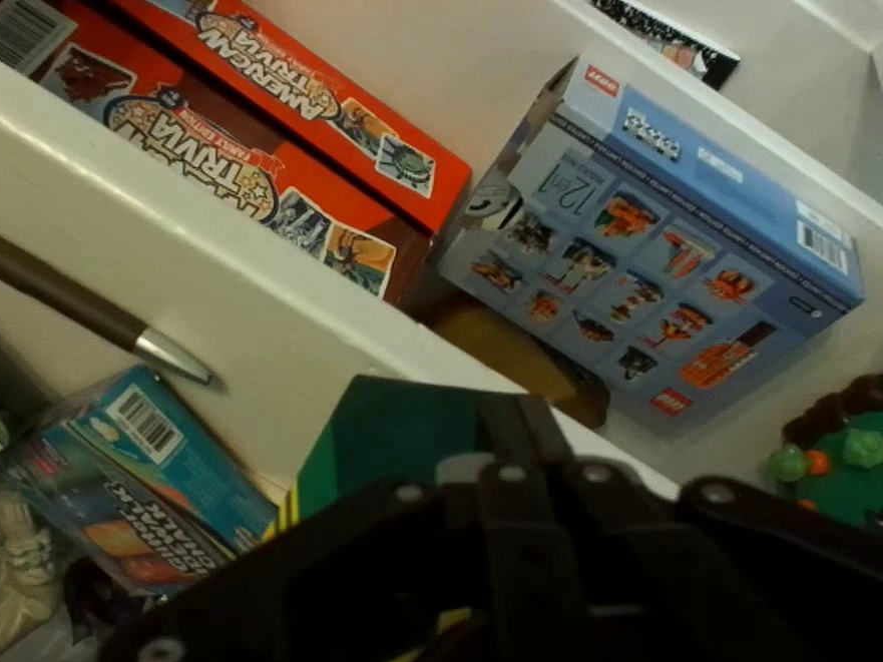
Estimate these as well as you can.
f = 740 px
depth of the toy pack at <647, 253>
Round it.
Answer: Roughly 40 centimetres from the viewpoint.
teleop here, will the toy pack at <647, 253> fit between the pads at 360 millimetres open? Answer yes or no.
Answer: yes
